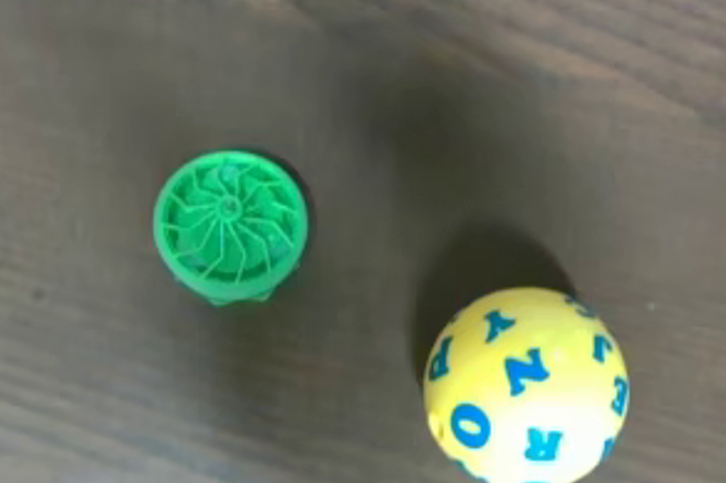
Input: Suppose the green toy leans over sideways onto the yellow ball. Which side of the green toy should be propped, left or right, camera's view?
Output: right
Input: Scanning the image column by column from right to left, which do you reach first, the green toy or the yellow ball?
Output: the yellow ball
